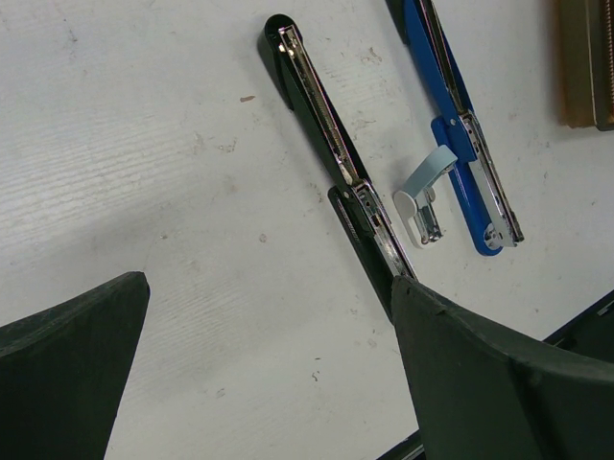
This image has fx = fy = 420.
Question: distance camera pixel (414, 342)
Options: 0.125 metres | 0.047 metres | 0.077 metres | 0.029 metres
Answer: 0.125 metres

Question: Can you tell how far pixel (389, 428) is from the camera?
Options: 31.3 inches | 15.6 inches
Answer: 15.6 inches

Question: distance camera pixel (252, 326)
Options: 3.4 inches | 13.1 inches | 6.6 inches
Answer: 13.1 inches

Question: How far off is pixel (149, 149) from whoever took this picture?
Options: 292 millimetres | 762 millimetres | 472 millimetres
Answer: 292 millimetres

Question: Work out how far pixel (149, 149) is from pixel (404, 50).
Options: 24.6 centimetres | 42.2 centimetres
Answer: 24.6 centimetres

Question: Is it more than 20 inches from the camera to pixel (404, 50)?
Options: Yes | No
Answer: No

